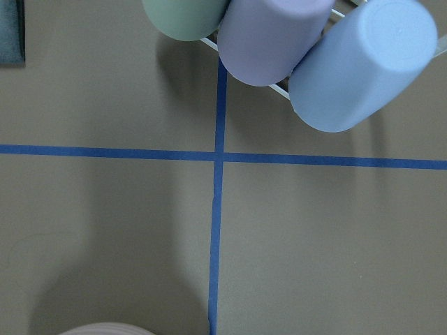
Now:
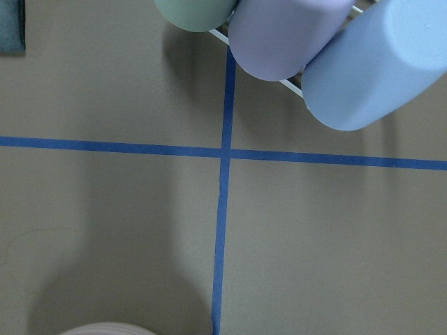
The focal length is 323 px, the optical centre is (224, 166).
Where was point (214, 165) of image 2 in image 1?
[207, 168]
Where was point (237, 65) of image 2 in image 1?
[227, 72]
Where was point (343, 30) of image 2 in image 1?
[324, 35]
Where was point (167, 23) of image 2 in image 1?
[160, 33]
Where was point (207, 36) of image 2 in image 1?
[198, 45]
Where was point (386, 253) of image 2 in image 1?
[378, 251]
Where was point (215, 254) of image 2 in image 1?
[210, 255]
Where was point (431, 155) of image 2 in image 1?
[419, 154]
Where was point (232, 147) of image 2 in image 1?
[225, 151]
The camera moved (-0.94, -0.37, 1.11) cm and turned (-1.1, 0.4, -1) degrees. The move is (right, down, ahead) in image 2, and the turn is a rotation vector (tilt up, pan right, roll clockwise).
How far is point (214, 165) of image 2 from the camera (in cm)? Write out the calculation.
In image 1: (207, 168)
Lens distortion: small
Corrected for the turn = (207, 168) rotated by (1.1, -0.4, 1) degrees = (205, 161)
Parallax in x = 205 - 214 = -9 px, too small to triangulate
Estimated depth ≈ 34.4 cm
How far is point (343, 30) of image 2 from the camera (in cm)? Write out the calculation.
In image 1: (324, 35)
Lens distortion: small
Corrected for the turn = (324, 35) rotated by (1.1, -0.4, 1) degrees = (325, 30)
Parallax in x = 325 - 343 = -18 px
Pixels from centre = 325 - 224 = 101 px
Depth = (focal length × move right - pixels from centre × move ahead) / parallax = (323 × (-0.94) - 101 × 1.11) / (-18) = (-303.62 - 112.11) / (-18) = -415.73 / (-18) = 23.1 cm
